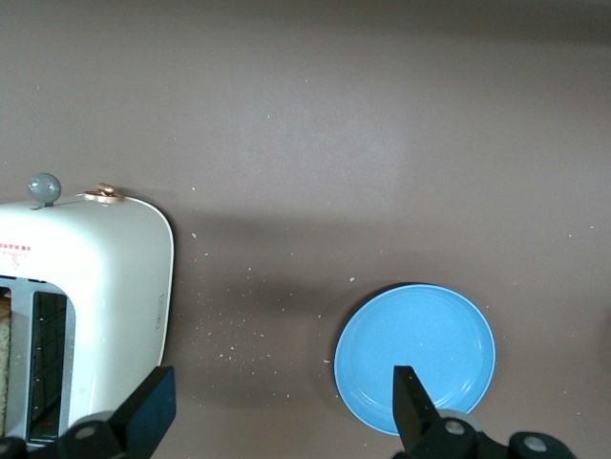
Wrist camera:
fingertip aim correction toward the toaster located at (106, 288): left by 0.149 m and up by 0.008 m
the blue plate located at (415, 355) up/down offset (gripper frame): down by 0.118 m
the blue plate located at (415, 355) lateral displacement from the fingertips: right by 0.145 m
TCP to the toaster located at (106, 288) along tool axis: 0.125 m
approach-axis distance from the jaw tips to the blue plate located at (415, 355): 0.293 m
